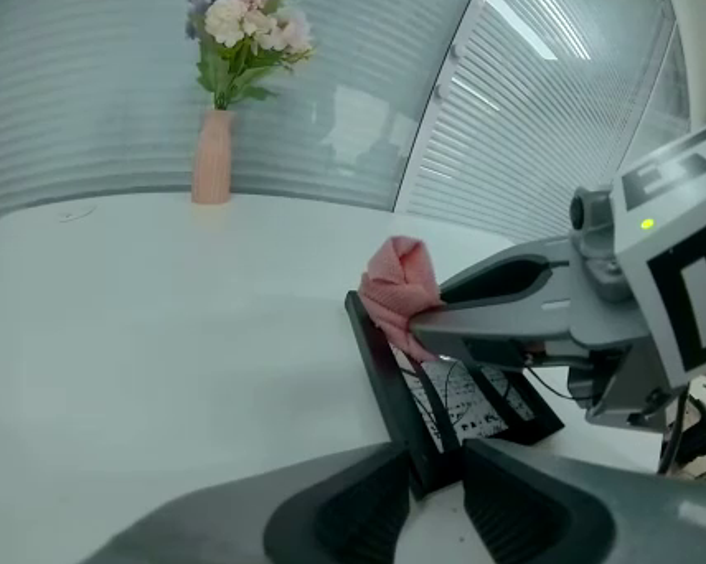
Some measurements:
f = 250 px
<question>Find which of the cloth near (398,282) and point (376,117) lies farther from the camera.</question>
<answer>Point (376,117) is deeper.</answer>
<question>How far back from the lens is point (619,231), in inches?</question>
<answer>Close to 1.8 inches.</answer>
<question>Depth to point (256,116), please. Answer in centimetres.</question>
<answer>Maybe 39.9 centimetres.</answer>
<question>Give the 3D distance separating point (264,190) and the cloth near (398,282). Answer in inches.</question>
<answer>Best guess: 16.3 inches.</answer>
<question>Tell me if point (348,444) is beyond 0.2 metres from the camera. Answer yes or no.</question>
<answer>No</answer>
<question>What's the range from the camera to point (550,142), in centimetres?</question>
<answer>Estimated at 56.1 centimetres.</answer>
